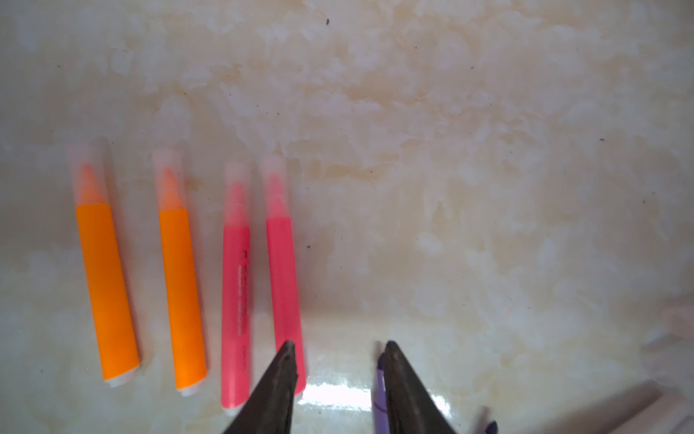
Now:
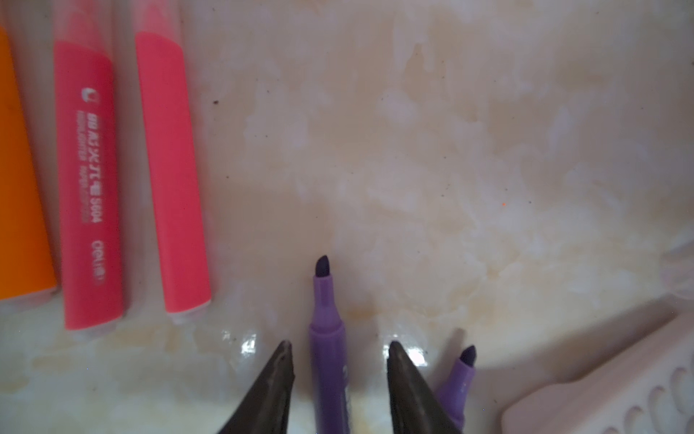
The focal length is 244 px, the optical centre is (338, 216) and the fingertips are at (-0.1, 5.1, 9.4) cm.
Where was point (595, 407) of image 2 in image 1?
out of view
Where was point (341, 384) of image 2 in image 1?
out of view
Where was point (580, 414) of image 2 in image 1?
out of view
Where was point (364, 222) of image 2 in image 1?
[408, 325]
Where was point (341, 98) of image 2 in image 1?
[390, 239]
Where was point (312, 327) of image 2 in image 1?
[375, 405]
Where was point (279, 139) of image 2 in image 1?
[349, 268]
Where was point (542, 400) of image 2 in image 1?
out of view
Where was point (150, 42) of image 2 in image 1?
[276, 222]
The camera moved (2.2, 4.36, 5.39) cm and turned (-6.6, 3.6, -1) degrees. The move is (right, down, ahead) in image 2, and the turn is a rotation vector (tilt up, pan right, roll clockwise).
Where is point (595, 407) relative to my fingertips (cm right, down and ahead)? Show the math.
In image 1: out of view, so can't triangulate
Estimated depth ≈ 9.3 cm
Right of the camera ≈ 9.9 cm
Down from the camera ≈ 6.9 cm
From the fingertips = (right, down, depth) − fingertips = (9.9, 6.9, 9.3) − (-0.1, 5.1, 9.4) = (10.0, 1.8, -0.1) cm
Between the fingers? no
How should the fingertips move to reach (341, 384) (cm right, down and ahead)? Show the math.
In image 1: out of view, so can't triangulate
Estimated depth ≈ 9.5 cm
Right of the camera ≈ 0.1 cm
Down from the camera ≈ 6.1 cm
From the fingertips = (right, down, depth) − fingertips = (0.1, 6.1, 9.5) − (-0.1, 5.1, 9.4) = (0.2, 1.0, 0.1) cm
Between the fingers? yes
